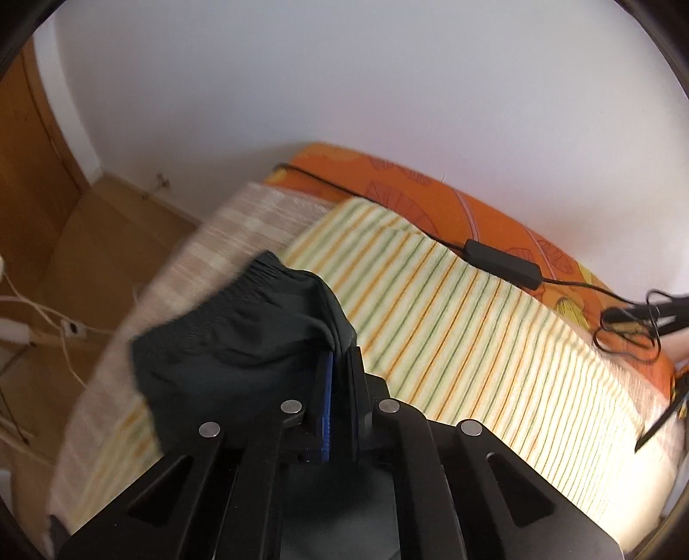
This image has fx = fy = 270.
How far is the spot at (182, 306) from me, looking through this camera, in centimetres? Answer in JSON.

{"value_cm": 15.9}

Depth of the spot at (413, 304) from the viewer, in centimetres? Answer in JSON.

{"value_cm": 16.3}

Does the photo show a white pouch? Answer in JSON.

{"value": false}

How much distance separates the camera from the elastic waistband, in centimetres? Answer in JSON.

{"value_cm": 15.4}

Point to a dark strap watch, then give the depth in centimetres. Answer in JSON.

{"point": null, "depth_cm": null}

